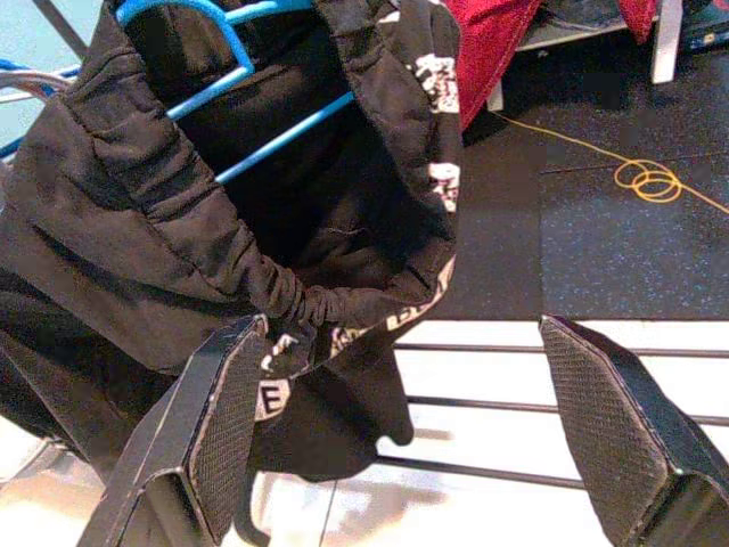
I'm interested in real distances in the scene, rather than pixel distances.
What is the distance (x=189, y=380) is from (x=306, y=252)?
10.35 inches

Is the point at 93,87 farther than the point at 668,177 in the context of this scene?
No

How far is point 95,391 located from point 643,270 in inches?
36.71

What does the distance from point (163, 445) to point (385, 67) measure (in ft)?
0.80

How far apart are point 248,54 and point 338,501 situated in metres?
0.77

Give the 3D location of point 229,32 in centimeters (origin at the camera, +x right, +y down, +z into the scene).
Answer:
(-7.1, -12.4, 24.3)

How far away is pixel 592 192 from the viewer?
1050 millimetres

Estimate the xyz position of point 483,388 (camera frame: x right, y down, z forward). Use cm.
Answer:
(22.0, 22.4, 83.8)

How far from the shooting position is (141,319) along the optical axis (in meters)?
0.26

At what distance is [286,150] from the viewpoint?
299 millimetres

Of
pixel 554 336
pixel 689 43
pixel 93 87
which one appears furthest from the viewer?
pixel 689 43

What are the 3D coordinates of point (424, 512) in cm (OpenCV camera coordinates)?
(10.1, 40.6, 75.0)

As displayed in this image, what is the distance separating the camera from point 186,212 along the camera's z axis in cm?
23.2

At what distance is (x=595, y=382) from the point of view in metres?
0.09

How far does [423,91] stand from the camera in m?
0.28

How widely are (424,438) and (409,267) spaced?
0.59 m

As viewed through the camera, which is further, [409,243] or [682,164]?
[682,164]

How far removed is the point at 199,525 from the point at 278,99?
0.25 metres

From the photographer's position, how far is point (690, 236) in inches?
35.32

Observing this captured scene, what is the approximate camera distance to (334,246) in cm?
34.6

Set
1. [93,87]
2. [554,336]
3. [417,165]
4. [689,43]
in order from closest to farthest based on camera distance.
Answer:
[554,336] < [93,87] < [417,165] < [689,43]

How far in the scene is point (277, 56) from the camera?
0.881 feet

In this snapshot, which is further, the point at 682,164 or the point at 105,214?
the point at 682,164
